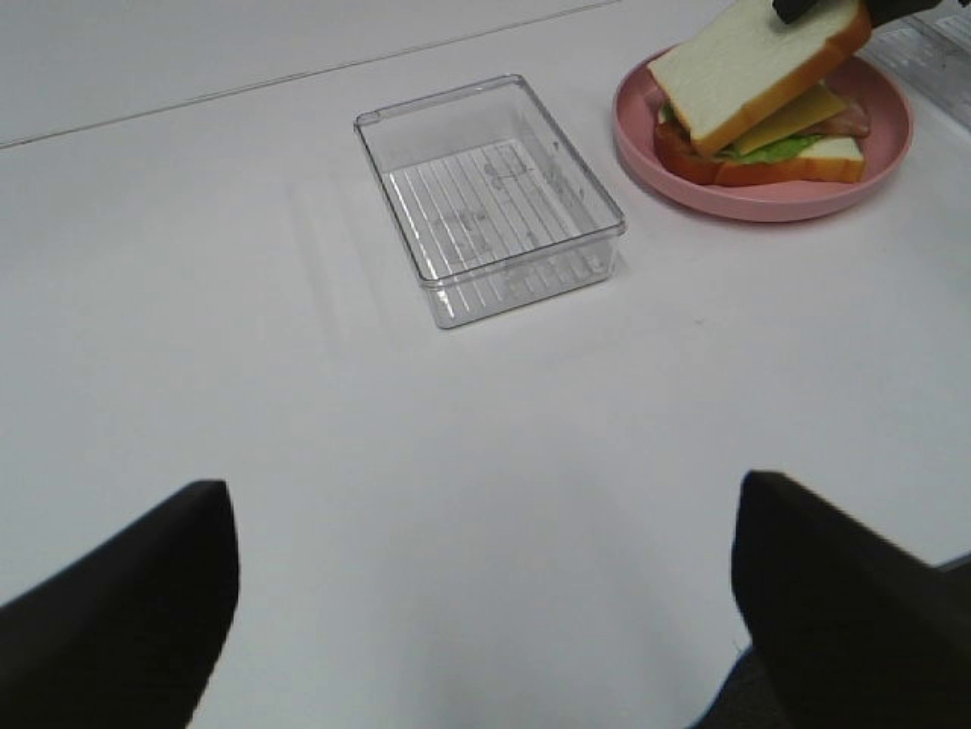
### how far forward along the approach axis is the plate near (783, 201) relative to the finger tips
38.7 cm

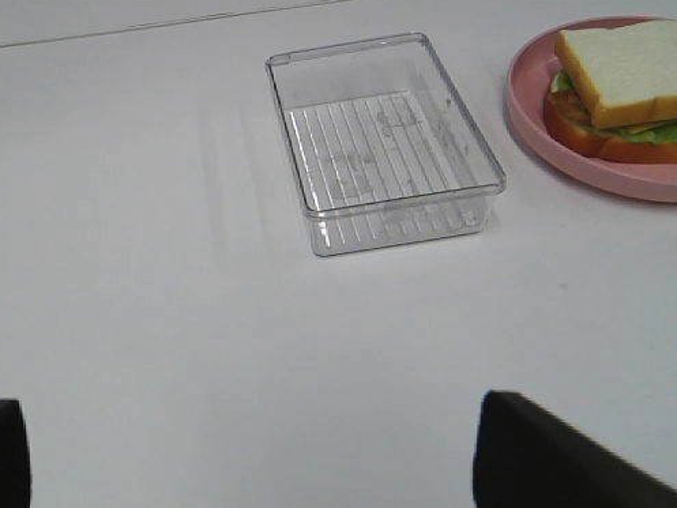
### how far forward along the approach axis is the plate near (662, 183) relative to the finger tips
34.2 cm

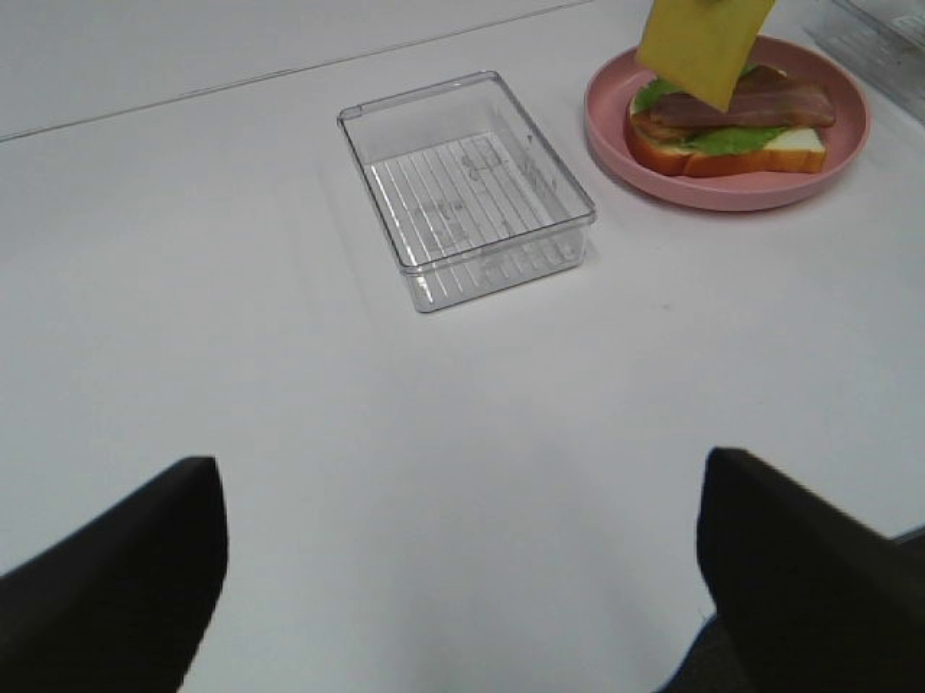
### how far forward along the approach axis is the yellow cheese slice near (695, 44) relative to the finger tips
41.1 cm

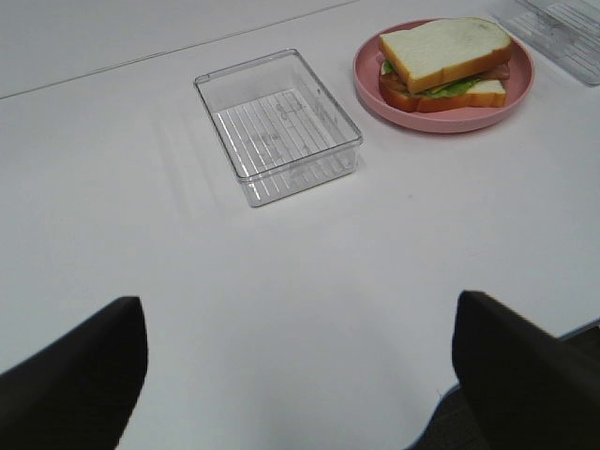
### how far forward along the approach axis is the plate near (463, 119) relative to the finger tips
39.5 cm

